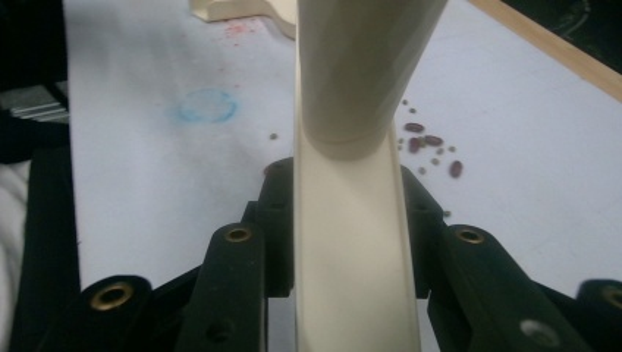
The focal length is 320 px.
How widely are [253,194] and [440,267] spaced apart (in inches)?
6.66

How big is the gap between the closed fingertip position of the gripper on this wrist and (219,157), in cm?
15.4

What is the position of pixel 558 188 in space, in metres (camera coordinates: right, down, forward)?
(0.197, 0.010, 0.252)

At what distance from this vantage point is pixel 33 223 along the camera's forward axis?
0.229m

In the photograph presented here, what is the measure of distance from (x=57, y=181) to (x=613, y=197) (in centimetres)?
44.6

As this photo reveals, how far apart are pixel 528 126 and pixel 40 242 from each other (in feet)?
1.334

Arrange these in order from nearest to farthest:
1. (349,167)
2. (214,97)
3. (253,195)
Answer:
(349,167)
(253,195)
(214,97)

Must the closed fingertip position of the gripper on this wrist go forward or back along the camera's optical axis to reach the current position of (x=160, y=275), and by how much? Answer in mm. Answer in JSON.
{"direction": "forward", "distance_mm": 75}

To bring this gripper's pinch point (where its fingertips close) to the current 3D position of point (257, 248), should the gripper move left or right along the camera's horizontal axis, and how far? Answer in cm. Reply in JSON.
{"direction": "left", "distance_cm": 2.0}

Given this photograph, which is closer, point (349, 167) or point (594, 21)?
point (349, 167)

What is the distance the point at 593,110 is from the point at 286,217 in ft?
1.244

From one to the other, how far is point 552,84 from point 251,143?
1.065ft

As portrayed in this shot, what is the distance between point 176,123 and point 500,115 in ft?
0.963

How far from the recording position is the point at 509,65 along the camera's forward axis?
35.4 centimetres

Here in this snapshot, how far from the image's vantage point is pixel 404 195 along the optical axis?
0.276 ft

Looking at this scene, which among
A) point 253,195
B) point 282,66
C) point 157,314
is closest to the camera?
point 157,314

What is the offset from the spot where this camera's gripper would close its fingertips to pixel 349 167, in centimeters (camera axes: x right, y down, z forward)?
(0.2, -0.9, -2.4)

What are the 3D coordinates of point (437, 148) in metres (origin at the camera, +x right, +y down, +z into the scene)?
(0.107, -0.023, 0.267)

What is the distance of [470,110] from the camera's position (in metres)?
0.301

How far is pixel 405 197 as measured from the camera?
0.290 feet

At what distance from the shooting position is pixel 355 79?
7.1 cm

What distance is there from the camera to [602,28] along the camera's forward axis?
1.395 m

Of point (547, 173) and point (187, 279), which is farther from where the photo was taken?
point (547, 173)

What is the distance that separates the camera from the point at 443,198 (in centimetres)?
23.6

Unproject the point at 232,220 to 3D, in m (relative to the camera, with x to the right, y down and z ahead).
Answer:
(-0.052, 0.030, 0.212)

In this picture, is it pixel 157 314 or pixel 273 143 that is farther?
pixel 273 143

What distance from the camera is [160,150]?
0.799 feet
